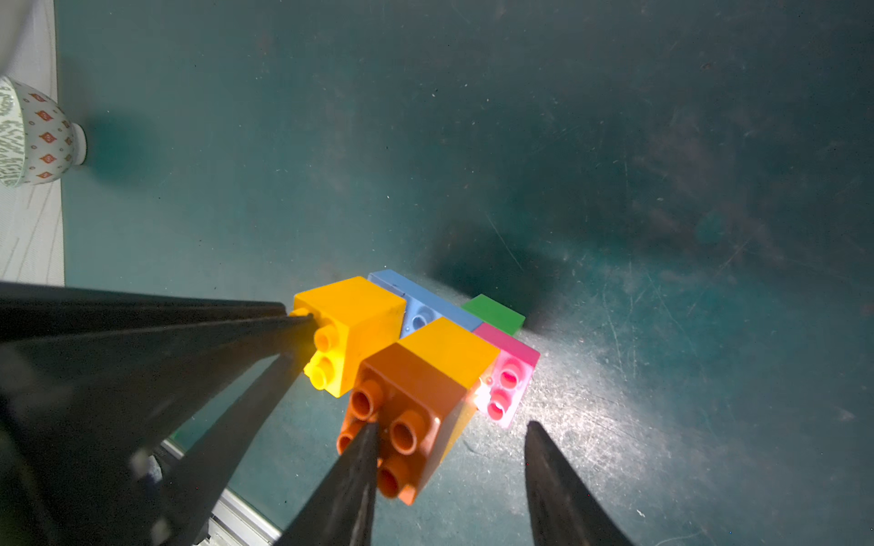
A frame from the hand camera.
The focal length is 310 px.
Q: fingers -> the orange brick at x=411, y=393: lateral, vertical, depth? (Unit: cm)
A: 0.9 cm to the left / 2.0 cm up / 0.0 cm back
